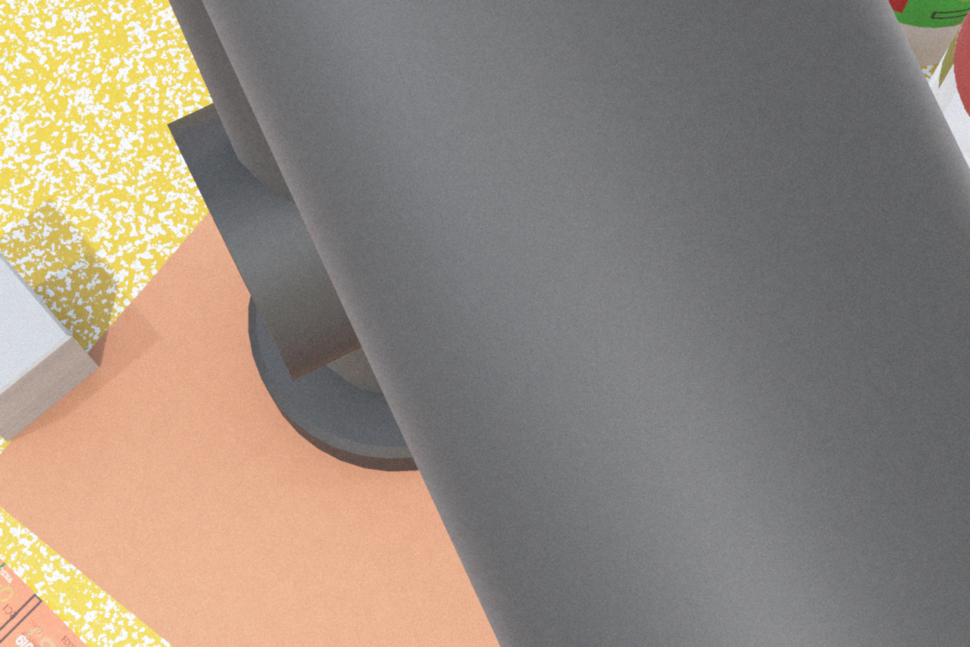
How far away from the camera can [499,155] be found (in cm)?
17.1

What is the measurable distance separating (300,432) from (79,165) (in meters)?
0.173

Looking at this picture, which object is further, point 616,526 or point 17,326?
point 17,326

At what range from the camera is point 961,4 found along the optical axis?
727 millimetres

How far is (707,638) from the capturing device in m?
0.169

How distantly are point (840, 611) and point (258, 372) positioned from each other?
0.596 metres

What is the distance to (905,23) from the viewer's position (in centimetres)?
74.6

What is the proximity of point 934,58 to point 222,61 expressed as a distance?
1.399 ft

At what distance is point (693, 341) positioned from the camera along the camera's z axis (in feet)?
0.547

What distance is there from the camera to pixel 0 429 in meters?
0.718

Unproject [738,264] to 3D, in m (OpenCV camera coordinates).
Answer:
(0.026, -0.006, 0.168)

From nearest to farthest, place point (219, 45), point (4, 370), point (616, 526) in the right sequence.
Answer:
point (616, 526)
point (219, 45)
point (4, 370)

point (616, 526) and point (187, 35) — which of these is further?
point (187, 35)

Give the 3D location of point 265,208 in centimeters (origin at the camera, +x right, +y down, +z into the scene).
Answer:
(-7.0, -3.7, 52.5)

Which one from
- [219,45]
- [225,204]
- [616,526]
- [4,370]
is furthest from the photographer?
[4,370]

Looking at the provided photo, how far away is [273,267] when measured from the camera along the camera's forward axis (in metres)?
0.527

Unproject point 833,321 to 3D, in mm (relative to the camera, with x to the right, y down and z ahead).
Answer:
(36, 0, 168)

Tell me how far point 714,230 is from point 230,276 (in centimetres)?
60.7

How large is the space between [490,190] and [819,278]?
0.035 m

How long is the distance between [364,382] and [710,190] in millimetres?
531

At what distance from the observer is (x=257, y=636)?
70.9 cm

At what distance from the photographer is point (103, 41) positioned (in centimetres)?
79.5

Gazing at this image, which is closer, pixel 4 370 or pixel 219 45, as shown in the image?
pixel 219 45
